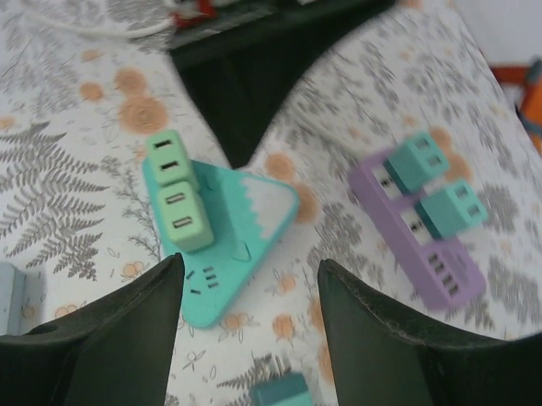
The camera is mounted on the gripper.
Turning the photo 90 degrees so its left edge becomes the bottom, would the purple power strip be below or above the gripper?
above
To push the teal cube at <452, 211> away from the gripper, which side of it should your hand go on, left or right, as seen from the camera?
left
